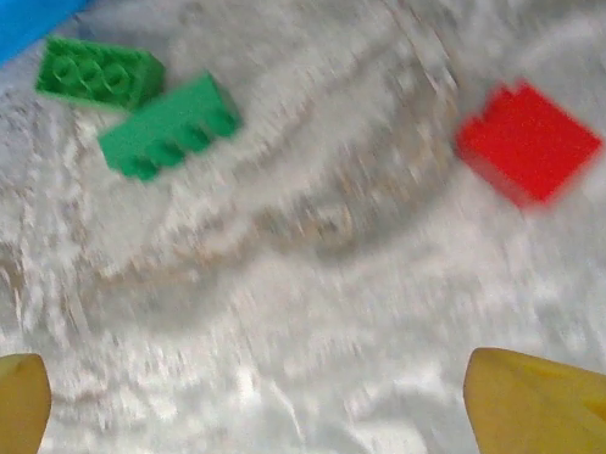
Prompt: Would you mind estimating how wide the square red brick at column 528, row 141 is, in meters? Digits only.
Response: 0.041

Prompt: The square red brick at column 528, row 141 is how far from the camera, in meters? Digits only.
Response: 0.180

